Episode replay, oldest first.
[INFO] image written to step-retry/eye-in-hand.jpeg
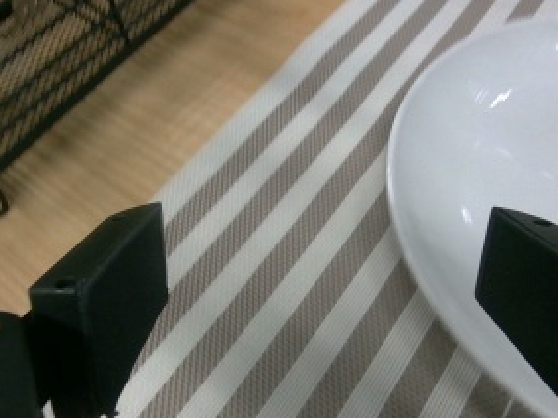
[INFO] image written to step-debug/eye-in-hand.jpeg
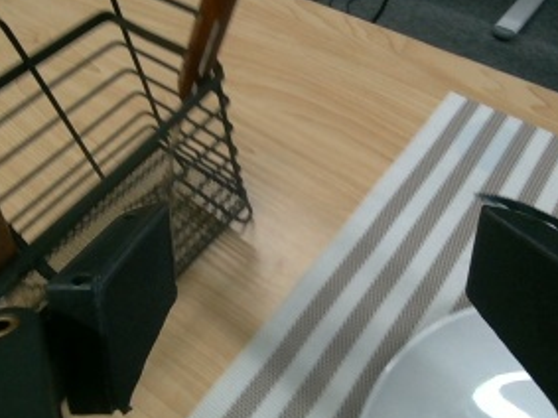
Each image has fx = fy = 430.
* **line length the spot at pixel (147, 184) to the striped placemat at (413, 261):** 19.1 cm
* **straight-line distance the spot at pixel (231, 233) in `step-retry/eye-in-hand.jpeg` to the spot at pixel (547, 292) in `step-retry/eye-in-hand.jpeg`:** 12.9 cm
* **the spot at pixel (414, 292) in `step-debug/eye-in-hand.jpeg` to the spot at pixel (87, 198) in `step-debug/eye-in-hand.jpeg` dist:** 19.0 cm
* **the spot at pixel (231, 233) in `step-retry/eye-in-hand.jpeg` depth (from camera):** 18.6 cm
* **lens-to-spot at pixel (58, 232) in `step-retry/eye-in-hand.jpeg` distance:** 19.2 cm
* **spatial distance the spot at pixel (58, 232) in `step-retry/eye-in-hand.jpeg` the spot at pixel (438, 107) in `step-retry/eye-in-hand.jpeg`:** 18.2 cm
